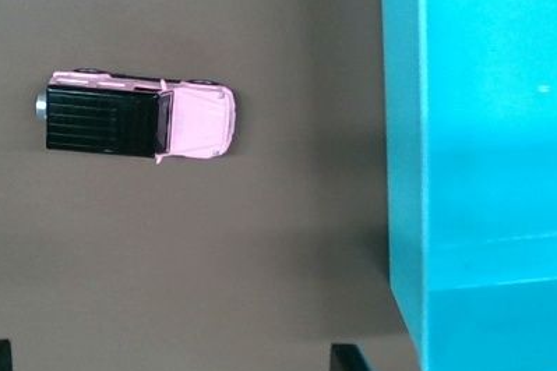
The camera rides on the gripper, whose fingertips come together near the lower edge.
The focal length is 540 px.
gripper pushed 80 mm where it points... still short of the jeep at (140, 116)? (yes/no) Yes
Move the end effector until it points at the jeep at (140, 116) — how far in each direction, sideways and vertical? 30 mm to the left; 65 mm up
